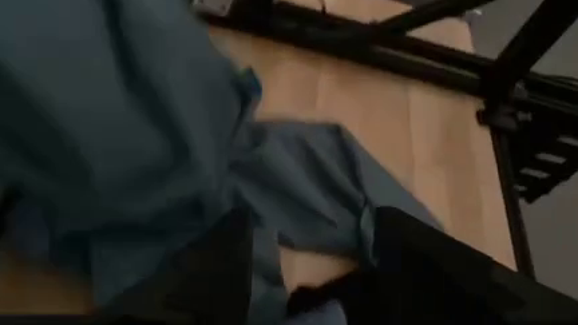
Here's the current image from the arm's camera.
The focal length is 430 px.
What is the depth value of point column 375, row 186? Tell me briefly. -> Point column 375, row 186 lies at roughly 0.465m from the camera.
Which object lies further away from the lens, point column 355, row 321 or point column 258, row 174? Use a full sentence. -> Of point column 355, row 321 and point column 258, row 174, the more remote from the camera is point column 258, row 174.
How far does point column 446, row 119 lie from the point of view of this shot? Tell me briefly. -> The depth of point column 446, row 119 is 0.597m.
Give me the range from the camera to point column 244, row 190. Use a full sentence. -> From the viewpoint of this photo, point column 244, row 190 is 0.441m away.
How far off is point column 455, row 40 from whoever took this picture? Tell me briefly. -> From the lens, point column 455, row 40 is about 0.696m away.
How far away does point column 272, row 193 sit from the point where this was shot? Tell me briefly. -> Point column 272, row 193 lies at roughly 0.445m from the camera.
